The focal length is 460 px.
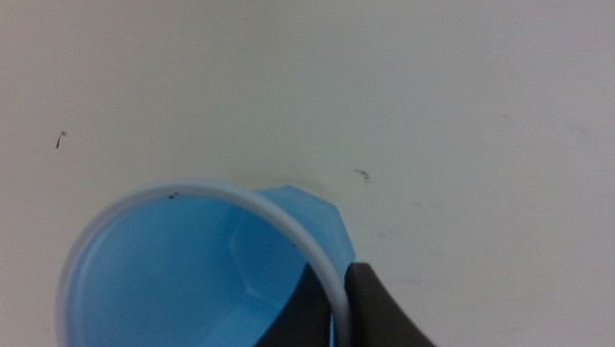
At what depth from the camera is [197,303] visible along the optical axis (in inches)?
7.55

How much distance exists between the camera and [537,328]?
0.844ft

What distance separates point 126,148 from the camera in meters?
0.324

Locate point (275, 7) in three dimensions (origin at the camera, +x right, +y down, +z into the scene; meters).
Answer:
(-0.022, -0.111, 0.313)

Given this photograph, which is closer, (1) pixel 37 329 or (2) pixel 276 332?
(2) pixel 276 332

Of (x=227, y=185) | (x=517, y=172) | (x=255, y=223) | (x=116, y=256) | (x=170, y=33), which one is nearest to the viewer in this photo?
(x=116, y=256)

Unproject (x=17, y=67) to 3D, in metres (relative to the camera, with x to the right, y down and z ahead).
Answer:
(-0.221, -0.081, 0.354)

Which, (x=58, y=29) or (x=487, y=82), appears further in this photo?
(x=58, y=29)

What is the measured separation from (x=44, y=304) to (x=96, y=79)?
163mm

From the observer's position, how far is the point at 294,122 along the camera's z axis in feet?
0.986

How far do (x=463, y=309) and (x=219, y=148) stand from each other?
0.181m

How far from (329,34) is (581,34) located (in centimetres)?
14.9

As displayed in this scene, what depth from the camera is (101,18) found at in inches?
13.49

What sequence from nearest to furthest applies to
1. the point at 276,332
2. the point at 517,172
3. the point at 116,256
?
1. the point at 276,332
2. the point at 116,256
3. the point at 517,172

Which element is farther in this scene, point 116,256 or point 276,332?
point 116,256

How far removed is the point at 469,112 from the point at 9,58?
0.340 m

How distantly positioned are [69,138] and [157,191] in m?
0.083

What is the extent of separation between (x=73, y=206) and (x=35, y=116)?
0.077 m

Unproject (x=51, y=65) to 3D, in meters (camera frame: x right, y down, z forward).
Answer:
(-0.191, -0.081, 0.347)

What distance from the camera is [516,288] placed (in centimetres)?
26.2

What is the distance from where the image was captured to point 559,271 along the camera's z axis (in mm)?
259

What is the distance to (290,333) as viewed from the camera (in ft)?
0.270

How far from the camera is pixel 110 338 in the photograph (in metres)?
0.175
